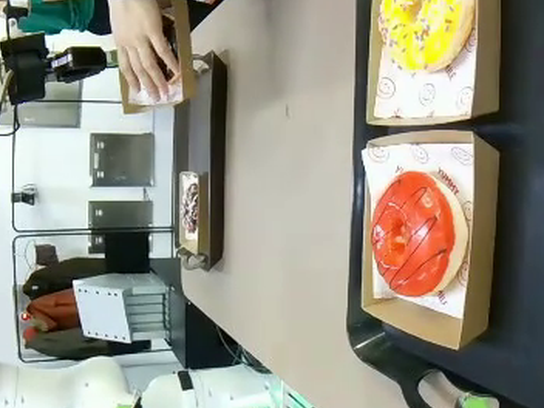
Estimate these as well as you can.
Of the two, pixel (96, 93) and the boxed red donut at pixel (418, 227), the one nearest the camera is the boxed red donut at pixel (418, 227).
The distance of the boxed red donut at pixel (418, 227) from the boxed yellow donut at pixel (428, 11) is about 0.16 metres.
The depth at the boxed yellow donut at pixel (428, 11) is 0.39 metres.
As the crow flies, pixel (81, 88) to pixel (356, 316) is 4.24 metres.
The estimated depth of pixel (356, 316) from the camera is 0.50 metres.
Of pixel (81, 88) and pixel (405, 181), the one in front from the camera's view is pixel (405, 181).
